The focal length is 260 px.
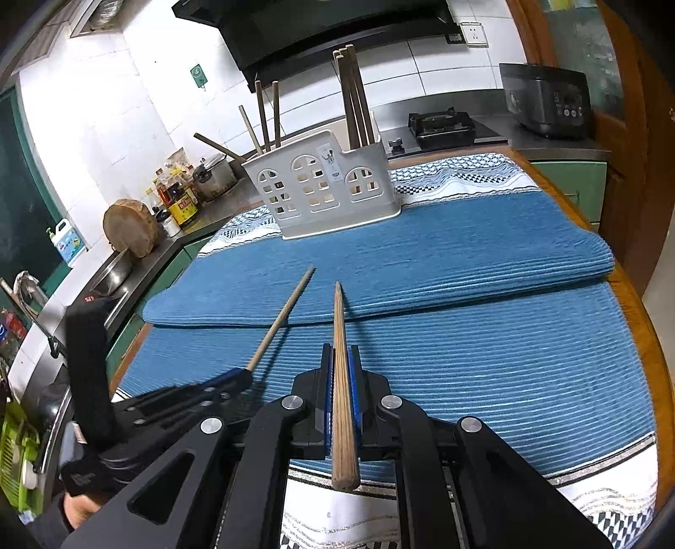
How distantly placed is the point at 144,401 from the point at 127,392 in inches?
9.72

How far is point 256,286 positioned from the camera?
342 millimetres

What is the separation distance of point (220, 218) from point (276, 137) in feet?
2.02

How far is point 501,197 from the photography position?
0.29 meters

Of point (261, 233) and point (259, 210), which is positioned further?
point (259, 210)

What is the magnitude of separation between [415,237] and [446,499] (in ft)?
0.93

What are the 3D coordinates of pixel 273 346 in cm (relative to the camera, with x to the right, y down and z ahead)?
(-6.5, 6.1, 25.9)

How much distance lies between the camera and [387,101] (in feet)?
2.83

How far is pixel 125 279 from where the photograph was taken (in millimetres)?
869

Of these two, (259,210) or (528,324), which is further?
(259,210)

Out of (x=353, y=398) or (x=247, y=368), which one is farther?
(x=247, y=368)

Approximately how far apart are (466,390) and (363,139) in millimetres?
278

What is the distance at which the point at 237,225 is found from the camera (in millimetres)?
577

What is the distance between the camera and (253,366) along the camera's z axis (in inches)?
8.89

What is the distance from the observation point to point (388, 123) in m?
0.91

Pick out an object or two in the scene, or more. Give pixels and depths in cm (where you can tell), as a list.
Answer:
- folded blue mat [484,359]: 16.8 cm
- gas stove [438,125]: 66.4 cm
- white holder [320,186]: 32.7 cm
- black cooker [544,101]
- wooden chopping block [128,228]: 84.6 cm

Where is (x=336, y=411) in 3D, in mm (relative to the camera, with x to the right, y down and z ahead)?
(0, 43, 84)

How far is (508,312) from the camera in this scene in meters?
0.18
